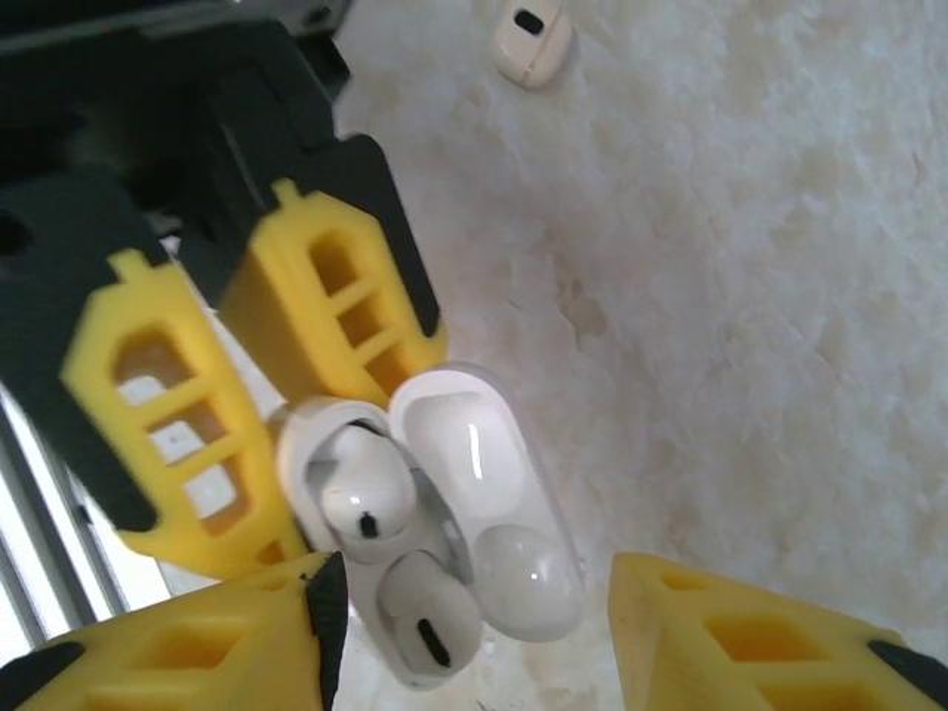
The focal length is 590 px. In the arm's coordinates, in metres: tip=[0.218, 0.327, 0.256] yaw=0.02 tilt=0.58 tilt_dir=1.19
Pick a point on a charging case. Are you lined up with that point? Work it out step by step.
Charging case: pixel (489, 522)
Going straight down, the gripper lands at: (461, 562)
Offset right in the picture ≈ 0.004 m
Offset up in the picture ≈ 0.008 m
Picture right, in the arm's axes = (cos(yaw), sin(yaw)) = (cos(0.02), sin(0.02)) = (1.000, 0.020)
Picture up, in the arm's axes = (-sin(yaw), cos(yaw)) = (-0.020, 1.000)
Move = offset right · picture right + offset up · picture up = 0.004 · (1.000, 0.020) + 0.008 · (-0.020, 1.000) = (0.004, 0.008) m
Goal = tip + move = (0.218, 0.327) + (0.004, 0.008) = (0.222, 0.335) m
Distance to move = √(0.004² + 0.008²) = 0.009 m
Lined up (within 0.02 m)? 0.009 < 0.02, so yes
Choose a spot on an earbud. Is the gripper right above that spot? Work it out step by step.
Earbud: pixel (366, 496)
Going straight down, the gripper lands at: (461, 562)
Offset right in the picture ≈ -0.019 m
Offset up in the picture ≈ 0.014 m
Picture right, in the arm's axes = (cos(yaw), sin(yaw)) = (cos(0.02), sin(0.02)) = (1.000, 0.020)
Picture up, in the arm's axes = (-sin(yaw), cos(yaw)) = (-0.020, 1.000)
Move = offset right · picture right + offset up · picture up = -0.019 · (1.000, 0.020) + 0.014 · (-0.020, 1.000) = (-0.019, 0.014) m
Goal = tip + move = (0.218, 0.327) + (-0.019, 0.014) = (0.199, 0.341) m
Distance to move = √((-0.019)² + 0.014²) = 0.024 m
Lined up (within 0.02 m)? 0.024 ≥ 0.02, so no
